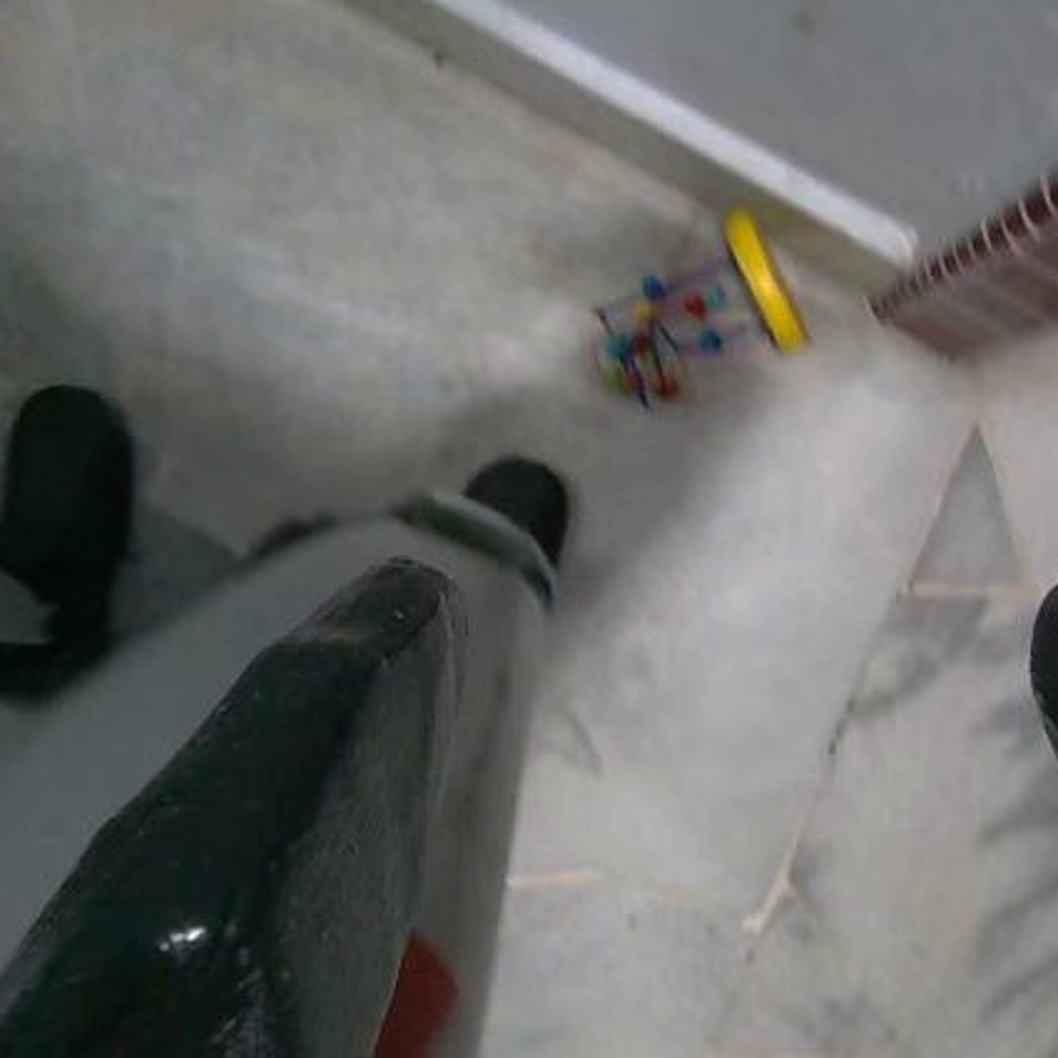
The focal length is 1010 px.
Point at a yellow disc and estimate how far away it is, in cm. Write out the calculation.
Location: (753, 262)
Edges: (730, 212), (795, 347)
Apparent size = sqrt((795 - 730)^2 + (347 - 212)^2) = 150 px
Actual size: about 8.0 cm
Distance = focal length * actual size / apparent size = 1010 * 8.0 / 150 = 53.9 cm
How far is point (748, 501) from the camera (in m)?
0.629
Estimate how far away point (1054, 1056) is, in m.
0.672
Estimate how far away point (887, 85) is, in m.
0.379
